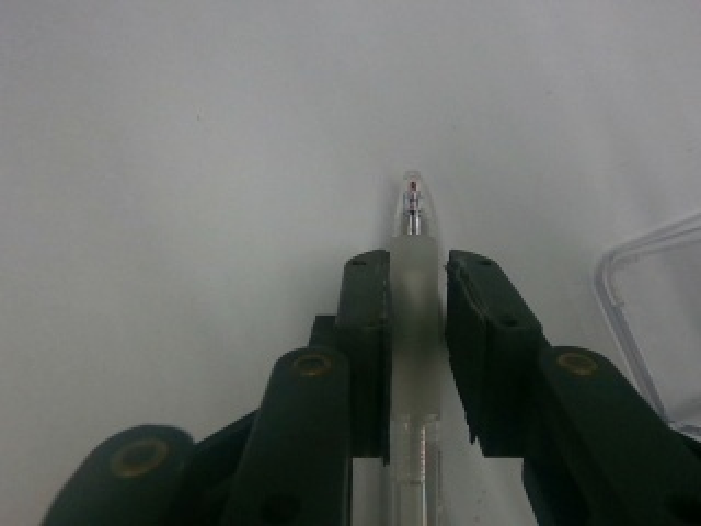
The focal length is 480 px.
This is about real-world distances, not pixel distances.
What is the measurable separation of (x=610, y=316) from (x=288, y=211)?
0.270 ft

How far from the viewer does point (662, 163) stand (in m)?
0.12

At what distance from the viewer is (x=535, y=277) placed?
0.11m

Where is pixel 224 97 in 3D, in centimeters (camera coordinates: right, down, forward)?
(-3.0, -4.0, 11.6)

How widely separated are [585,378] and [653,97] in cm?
9.8

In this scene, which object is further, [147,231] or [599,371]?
[147,231]

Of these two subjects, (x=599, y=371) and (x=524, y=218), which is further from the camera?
(x=524, y=218)

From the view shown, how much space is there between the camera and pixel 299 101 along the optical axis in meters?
0.12

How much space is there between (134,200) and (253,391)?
0.05 m

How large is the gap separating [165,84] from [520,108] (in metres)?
0.09

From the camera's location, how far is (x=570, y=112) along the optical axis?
4.75 inches

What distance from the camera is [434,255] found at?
91mm

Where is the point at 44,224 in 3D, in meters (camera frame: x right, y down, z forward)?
(-0.068, -0.009, 0.109)

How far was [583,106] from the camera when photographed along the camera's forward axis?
121 millimetres

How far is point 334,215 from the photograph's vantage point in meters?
0.11

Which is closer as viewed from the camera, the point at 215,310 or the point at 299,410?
the point at 299,410

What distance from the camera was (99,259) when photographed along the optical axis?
0.357 ft

